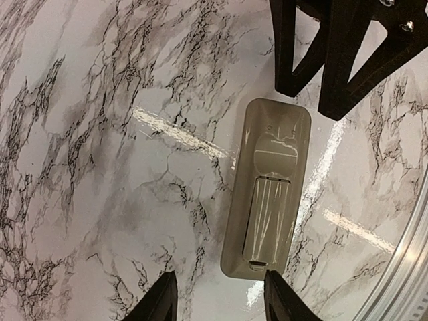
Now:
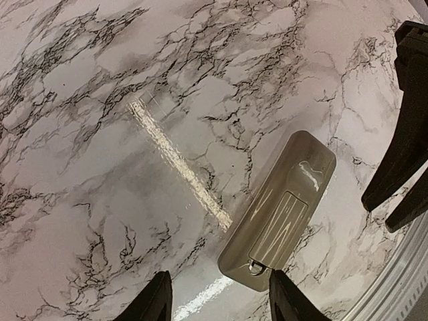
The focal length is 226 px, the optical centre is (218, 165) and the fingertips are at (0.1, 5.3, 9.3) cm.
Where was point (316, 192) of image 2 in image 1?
[296, 161]
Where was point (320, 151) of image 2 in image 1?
[282, 114]
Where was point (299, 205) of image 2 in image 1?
[279, 186]
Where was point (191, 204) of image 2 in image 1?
[176, 221]
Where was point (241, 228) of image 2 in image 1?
[227, 229]
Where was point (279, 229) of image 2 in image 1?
[264, 221]
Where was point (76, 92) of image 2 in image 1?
[44, 165]
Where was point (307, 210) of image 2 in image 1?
[292, 187]
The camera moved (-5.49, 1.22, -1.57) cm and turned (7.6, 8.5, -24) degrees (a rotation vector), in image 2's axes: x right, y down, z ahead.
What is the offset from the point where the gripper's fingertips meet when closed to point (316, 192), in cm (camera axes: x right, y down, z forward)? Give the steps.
In image 1: (296, 161)
Lens distortion: too large to triangulate
Estimated depth ~ 16.5 cm
Right of the camera ~ 7.7 cm
Down from the camera ~ 2.2 cm
From the fingertips = (right, down, depth) - fingertips = (7.7, 2.2, 16.5) - (0.1, 5.3, 9.3) = (7.6, -3.1, 7.2) cm
Between the fingers? no
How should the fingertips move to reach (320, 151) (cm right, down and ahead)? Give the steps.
In image 1: (282, 114)
Lens distortion: too large to triangulate
Estimated depth ~ 17.2 cm
Right of the camera ~ 8.4 cm
Down from the camera ~ -1.1 cm
From the fingertips = (right, down, depth) - fingertips = (8.4, -1.1, 17.2) - (0.1, 5.3, 9.3) = (8.3, -6.4, 7.9) cm
Between the fingers? no
